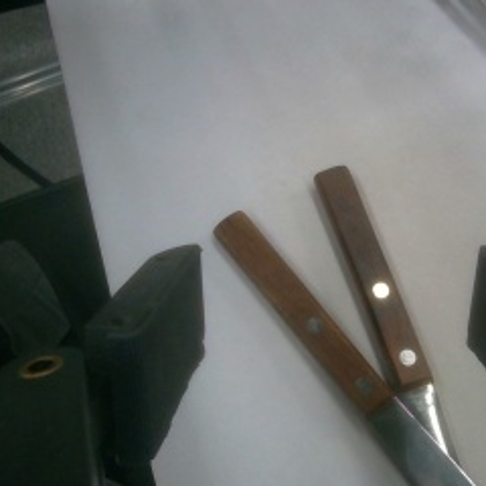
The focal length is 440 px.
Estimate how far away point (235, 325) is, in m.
0.18
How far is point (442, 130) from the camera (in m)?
0.21
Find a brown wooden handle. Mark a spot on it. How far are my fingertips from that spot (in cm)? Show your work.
Where the fingertips would meet: pixel (331, 269), depth ≈ 11.2 cm
Brown wooden handle: pixel (239, 235), depth ≈ 18.4 cm
Ahead = object depth - fingertip depth = 18.4 - 11.2 = 7.2 cm
Right of the fingertips ≈ -3.3 cm
Down from the fingertips ≈ -1.0 cm
Distance = √(ahead² + right² + down²) = √(7.2² + (-3.3)² + (-1.0)²) = 8.0 cm
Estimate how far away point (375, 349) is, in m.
0.17
